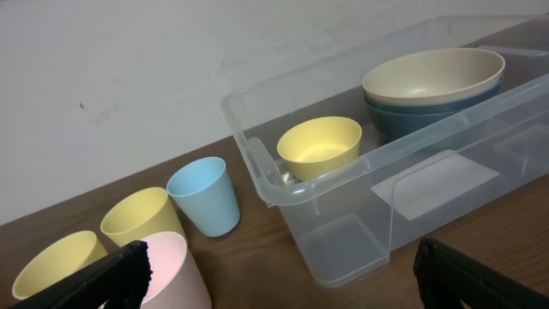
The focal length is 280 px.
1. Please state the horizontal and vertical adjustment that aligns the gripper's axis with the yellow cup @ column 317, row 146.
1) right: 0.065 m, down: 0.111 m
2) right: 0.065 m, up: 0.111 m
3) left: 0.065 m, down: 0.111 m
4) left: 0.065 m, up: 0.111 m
1
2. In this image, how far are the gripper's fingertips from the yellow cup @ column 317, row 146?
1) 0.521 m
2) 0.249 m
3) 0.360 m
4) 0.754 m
3
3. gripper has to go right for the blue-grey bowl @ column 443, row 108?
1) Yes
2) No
1
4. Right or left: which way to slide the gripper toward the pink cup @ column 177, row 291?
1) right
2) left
2
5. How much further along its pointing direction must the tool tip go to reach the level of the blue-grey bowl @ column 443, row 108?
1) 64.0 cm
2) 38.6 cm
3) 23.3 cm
3
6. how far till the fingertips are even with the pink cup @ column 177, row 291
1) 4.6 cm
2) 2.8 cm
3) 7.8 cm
3
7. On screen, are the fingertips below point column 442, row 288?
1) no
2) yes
1
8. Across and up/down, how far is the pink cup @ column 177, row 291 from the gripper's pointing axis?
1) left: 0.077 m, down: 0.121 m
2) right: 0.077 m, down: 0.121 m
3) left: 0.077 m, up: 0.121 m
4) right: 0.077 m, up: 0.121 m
1
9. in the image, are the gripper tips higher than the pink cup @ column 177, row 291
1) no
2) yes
2
